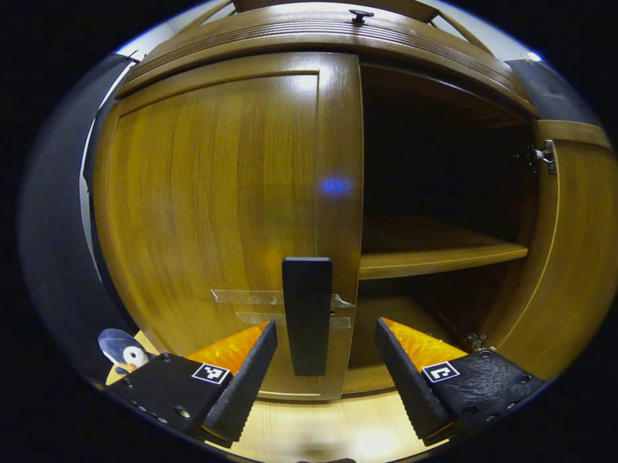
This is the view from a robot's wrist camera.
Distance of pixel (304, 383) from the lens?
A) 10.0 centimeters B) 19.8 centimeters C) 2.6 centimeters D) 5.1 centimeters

B)

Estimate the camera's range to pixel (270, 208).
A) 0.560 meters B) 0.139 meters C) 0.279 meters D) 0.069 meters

B)

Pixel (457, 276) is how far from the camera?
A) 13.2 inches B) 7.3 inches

A)

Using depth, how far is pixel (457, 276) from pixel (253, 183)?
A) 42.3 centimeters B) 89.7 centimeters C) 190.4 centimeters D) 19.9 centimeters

A)

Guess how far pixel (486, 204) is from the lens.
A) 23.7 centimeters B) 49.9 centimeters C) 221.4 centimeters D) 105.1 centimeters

A)

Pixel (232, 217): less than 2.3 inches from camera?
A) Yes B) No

B)

